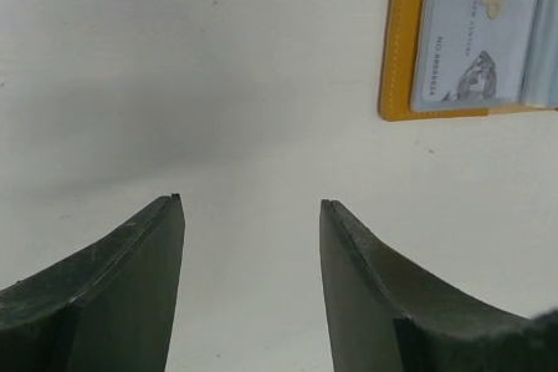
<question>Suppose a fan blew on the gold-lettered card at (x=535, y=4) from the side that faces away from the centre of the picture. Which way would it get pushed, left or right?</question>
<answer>left</answer>
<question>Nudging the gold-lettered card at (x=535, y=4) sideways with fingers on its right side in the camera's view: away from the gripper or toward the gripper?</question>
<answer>toward the gripper</answer>
